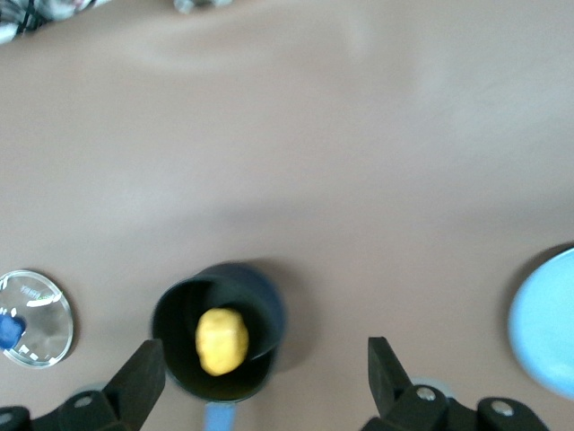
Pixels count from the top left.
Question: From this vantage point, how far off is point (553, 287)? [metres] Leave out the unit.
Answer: 0.417

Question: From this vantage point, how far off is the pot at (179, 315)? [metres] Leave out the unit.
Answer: 0.497

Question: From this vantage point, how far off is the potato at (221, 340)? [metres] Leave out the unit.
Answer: 0.448

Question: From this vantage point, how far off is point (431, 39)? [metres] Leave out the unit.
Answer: 0.413

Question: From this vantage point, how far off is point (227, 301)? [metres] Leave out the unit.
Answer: 0.515

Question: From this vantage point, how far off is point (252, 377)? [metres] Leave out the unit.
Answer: 0.468

